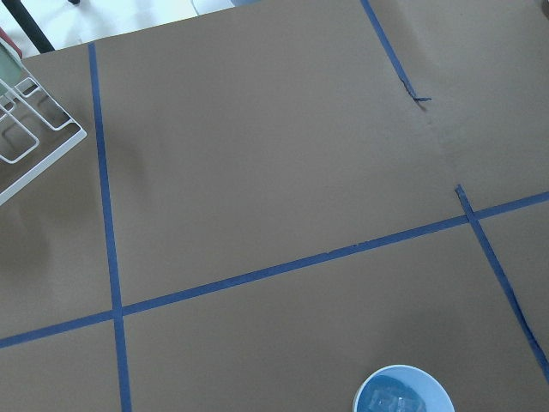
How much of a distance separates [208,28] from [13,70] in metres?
0.257

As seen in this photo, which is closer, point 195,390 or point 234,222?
point 195,390

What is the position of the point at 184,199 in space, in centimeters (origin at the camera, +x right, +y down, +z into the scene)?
(-10.8, -1.0, 47.2)

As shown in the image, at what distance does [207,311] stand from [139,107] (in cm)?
28.4

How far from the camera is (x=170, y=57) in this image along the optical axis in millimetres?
555

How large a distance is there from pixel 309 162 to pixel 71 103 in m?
0.329

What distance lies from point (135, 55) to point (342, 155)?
12.83 inches

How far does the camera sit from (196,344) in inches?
16.12

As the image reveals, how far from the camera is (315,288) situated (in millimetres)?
424

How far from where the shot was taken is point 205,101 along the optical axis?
524 millimetres

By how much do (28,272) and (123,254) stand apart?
0.358 feet

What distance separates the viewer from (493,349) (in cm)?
39.2

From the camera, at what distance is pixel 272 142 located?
496 mm

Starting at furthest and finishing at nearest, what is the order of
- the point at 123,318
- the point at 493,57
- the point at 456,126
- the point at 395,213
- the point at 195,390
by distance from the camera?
the point at 493,57
the point at 456,126
the point at 395,213
the point at 123,318
the point at 195,390

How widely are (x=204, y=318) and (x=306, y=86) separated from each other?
0.317m

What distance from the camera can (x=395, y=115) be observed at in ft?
1.643

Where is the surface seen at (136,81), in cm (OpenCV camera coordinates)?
(-18.8, -17.3, 54.3)

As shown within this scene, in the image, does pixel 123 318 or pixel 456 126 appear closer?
pixel 123 318

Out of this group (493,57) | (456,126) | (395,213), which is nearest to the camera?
(395,213)

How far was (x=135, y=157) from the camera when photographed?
497mm

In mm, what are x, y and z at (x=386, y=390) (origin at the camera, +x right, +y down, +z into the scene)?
(101, 166, 361)

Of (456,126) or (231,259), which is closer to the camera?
(231,259)

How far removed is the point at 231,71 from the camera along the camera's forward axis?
0.540m
